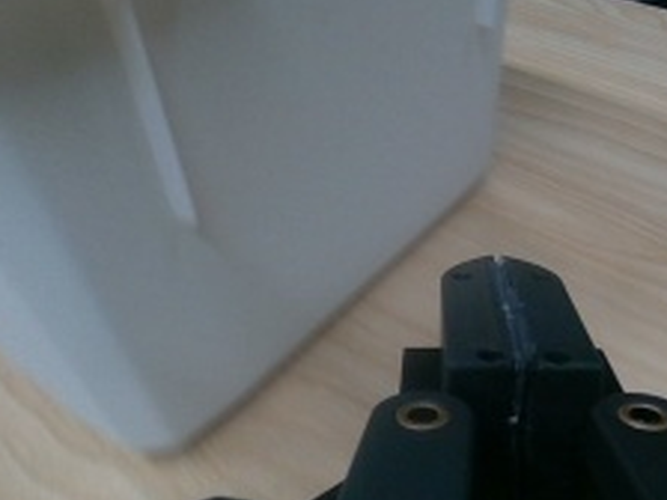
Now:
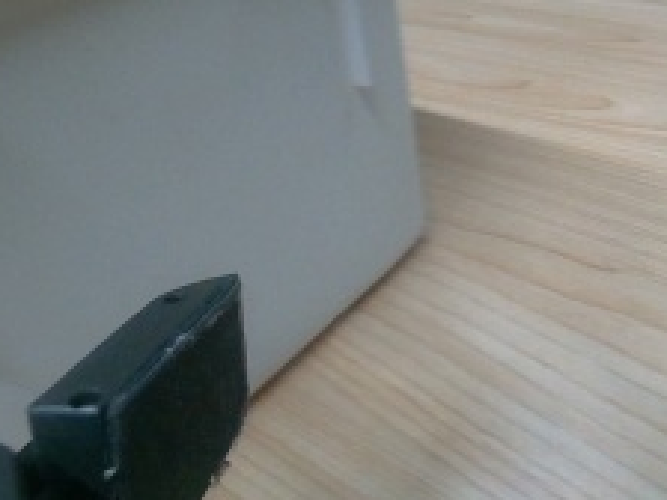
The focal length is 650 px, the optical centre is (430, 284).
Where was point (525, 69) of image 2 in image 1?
hidden
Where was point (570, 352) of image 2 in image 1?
out of view
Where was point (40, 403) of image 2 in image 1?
on the gripper
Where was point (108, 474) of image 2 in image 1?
on the gripper
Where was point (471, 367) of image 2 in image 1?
out of view
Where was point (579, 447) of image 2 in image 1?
out of view
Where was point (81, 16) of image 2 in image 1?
out of view
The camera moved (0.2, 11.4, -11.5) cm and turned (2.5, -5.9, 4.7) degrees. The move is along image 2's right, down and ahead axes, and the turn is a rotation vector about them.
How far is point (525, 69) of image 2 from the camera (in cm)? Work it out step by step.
In image 1: hidden, so can't triangulate
Depth ≈ 30.9 cm
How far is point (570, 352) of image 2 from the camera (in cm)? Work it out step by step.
In image 1: out of view, so can't triangulate
Depth ≈ 18.0 cm
